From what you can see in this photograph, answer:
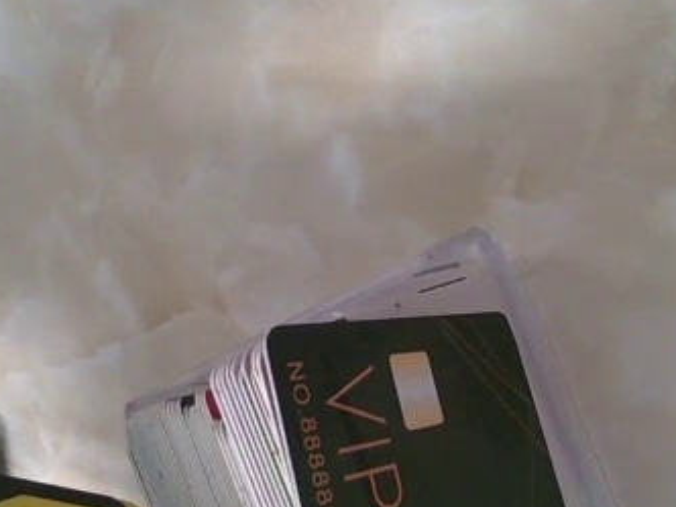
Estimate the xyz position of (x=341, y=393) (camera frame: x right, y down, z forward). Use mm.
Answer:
(0, 22, 121)

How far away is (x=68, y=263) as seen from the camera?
0.245 metres

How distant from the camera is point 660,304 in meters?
0.156

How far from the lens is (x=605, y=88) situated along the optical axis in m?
0.159

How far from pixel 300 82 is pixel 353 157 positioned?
0.076 ft

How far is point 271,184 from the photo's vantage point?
0.203 m

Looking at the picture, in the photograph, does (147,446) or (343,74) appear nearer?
(147,446)

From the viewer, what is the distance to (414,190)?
0.597 ft

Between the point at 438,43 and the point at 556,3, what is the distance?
0.026 m

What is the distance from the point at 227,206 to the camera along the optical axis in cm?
21.1

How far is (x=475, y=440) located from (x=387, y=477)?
0.017 metres

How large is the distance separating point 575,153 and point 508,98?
18mm

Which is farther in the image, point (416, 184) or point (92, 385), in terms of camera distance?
point (92, 385)

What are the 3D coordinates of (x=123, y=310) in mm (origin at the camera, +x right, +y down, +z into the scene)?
(-63, 17, 234)

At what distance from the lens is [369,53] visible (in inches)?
7.31

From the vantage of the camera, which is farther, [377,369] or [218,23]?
[218,23]

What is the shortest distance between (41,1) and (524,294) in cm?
16.7

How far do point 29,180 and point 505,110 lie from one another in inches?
6.05

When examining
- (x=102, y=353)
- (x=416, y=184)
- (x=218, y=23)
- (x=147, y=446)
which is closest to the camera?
(x=147, y=446)

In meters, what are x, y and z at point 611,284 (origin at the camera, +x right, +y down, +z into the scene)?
(0.055, 0.006, 0.161)

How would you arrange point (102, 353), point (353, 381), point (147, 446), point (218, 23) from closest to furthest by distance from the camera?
point (353, 381) < point (147, 446) < point (218, 23) < point (102, 353)

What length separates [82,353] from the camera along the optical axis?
0.245 metres

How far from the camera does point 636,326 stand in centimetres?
15.9
